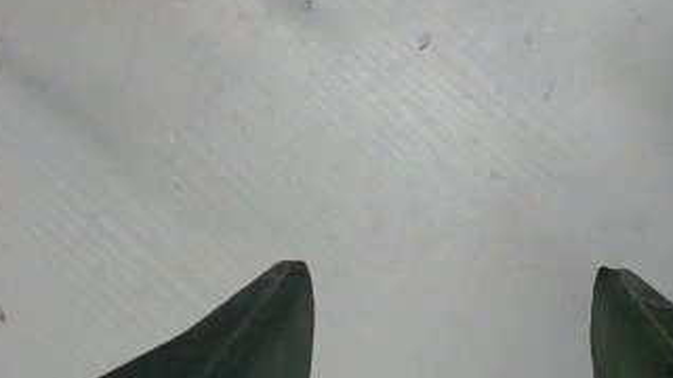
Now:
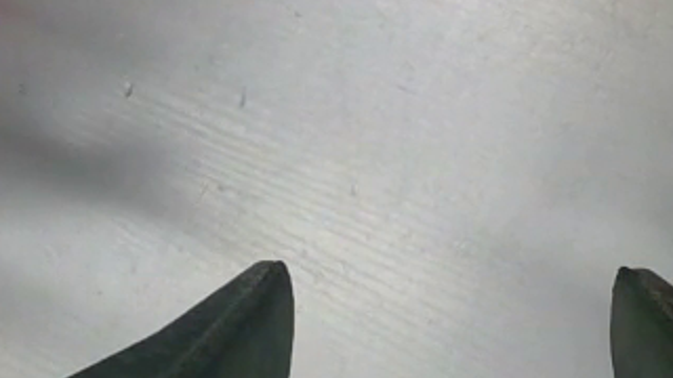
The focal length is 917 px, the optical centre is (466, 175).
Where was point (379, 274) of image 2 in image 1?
hidden
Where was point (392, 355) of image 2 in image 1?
out of view
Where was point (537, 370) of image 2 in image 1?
out of view
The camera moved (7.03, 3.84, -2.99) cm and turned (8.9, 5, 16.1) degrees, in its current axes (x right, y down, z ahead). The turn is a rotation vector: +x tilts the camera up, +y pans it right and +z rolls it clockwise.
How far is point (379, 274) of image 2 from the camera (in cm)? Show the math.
Match in image 1: hidden, so can't triangulate
Depth ≈ 29.2 cm
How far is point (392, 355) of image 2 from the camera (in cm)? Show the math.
Match in image 1: out of view, so can't triangulate
Depth ≈ 29.4 cm
